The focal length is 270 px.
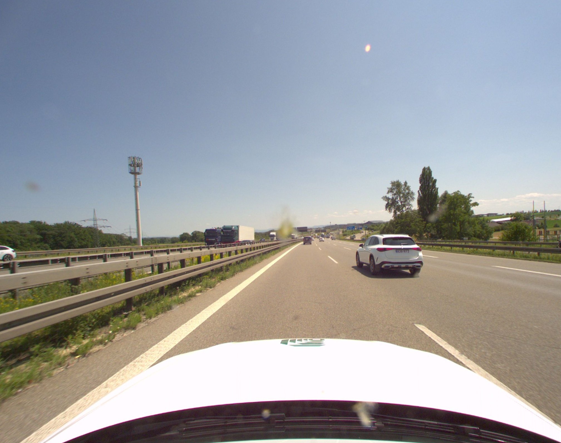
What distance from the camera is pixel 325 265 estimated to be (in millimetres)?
14413

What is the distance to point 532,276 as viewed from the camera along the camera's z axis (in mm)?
9084

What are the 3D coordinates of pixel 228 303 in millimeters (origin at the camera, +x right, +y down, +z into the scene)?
(-1211, 1902, 6343)

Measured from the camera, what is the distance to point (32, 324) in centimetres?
345

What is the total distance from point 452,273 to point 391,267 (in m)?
3.63

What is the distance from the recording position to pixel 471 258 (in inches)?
657

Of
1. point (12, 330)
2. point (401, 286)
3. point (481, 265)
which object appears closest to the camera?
point (12, 330)

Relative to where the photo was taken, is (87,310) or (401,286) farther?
(401,286)

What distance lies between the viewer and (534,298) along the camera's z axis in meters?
5.93

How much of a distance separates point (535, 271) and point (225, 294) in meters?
12.2

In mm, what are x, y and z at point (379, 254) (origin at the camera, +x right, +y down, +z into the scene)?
(3638, 1196, 9541)

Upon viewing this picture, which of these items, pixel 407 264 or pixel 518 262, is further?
pixel 518 262

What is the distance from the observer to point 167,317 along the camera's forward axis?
5329mm

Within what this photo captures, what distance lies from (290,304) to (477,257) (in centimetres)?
1735

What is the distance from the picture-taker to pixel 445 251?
24.5 meters

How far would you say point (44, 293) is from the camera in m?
6.61

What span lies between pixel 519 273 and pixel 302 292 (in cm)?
920

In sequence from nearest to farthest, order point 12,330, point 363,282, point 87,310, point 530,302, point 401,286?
point 12,330 → point 87,310 → point 530,302 → point 401,286 → point 363,282

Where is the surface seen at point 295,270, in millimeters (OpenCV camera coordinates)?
(732, 2275, 12549)

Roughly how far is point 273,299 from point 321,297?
47.2 inches

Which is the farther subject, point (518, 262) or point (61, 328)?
point (518, 262)

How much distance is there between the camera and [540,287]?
23.2ft

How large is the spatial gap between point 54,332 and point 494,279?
11721 mm
